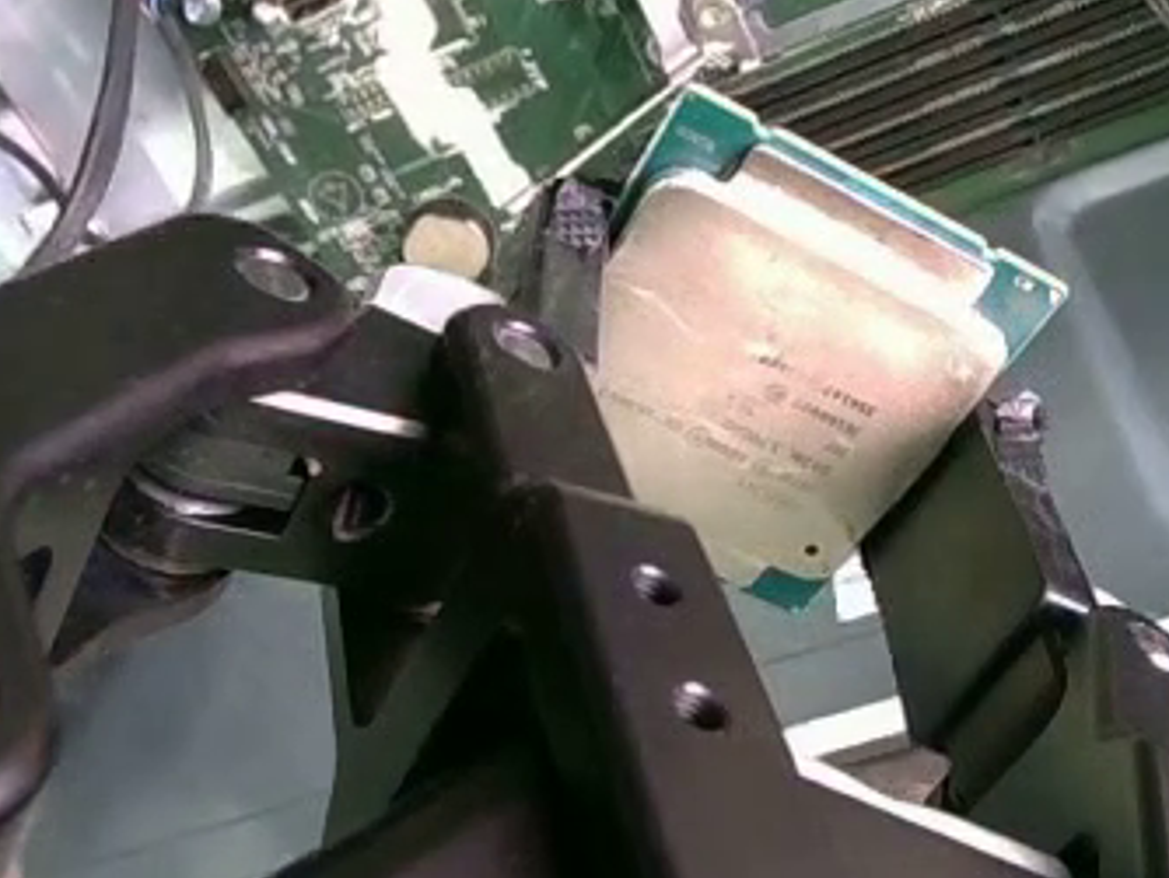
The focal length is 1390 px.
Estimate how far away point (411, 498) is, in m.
0.110
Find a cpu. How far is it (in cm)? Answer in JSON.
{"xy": [792, 344], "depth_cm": 14.6}
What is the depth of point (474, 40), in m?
0.300
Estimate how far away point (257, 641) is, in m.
0.310
